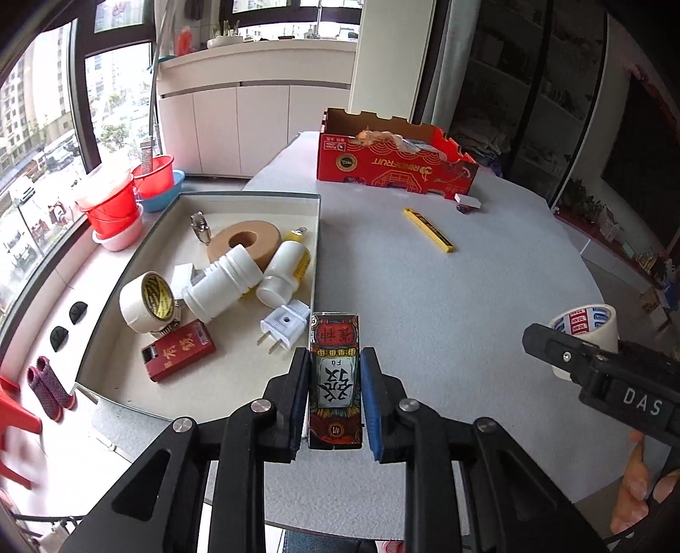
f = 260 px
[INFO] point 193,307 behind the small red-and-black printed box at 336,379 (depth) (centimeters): 8.3
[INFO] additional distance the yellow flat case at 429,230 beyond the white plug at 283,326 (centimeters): 13.9
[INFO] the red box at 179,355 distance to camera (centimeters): 18.9
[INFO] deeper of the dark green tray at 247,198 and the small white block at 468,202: small white block
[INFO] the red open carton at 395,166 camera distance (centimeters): 40.4
